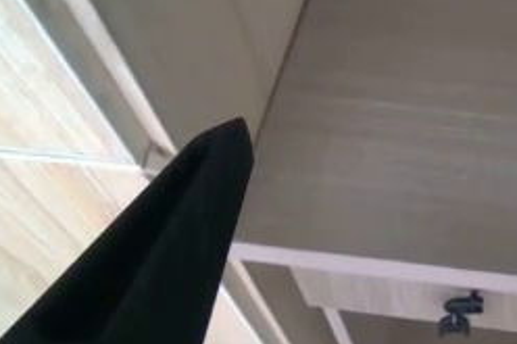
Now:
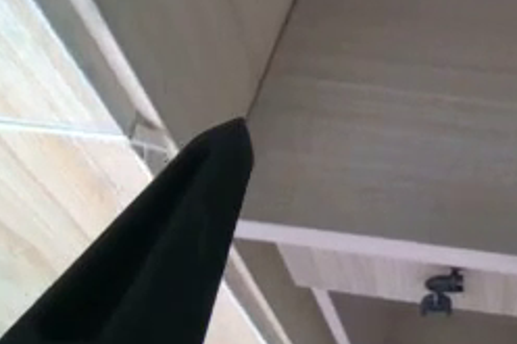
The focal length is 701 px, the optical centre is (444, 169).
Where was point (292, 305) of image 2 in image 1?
[302, 322]
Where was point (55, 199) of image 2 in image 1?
[61, 226]
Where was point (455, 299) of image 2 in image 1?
[473, 319]
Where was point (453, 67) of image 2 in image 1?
[466, 82]
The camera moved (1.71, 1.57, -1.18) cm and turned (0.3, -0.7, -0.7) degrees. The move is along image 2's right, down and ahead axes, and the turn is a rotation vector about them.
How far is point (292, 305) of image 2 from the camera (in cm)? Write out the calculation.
In image 1: (302, 322)
Lens distortion: small
Corrected for the turn = (302, 322) rotated by (-0.3, 0.7, 0.7) degrees = (309, 324)
Disparity in y = 324 − 305 = 19 px
Pixels from centre = 324 − 169 = 155 px
Depth = (focal length × move down − pixels from centre × move ahead) / disparity = (701 × 1.57 − 155 × (-1.18)) / 19 = (1100.57 − (-182.9)) / 19 = 1283.47 / 19 = 67.6 cm
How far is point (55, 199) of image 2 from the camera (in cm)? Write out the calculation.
In image 1: (61, 226)
Lens distortion: small
Corrected for the turn = (61, 226) rotated by (-0.3, 0.7, 0.7) degrees = (71, 225)
Disparity in y = 225 − 199 = 26 px
Pixels from centre = 225 − 169 = 56 px
Depth = (focal length × move down − pixels from centre × move ahead) / disparity = (701 × 1.57 − 56 × (-1.18)) / 26 = (1100.57 − (-66.08)) / 26 = 1166.65 / 26 = 44.9 cm
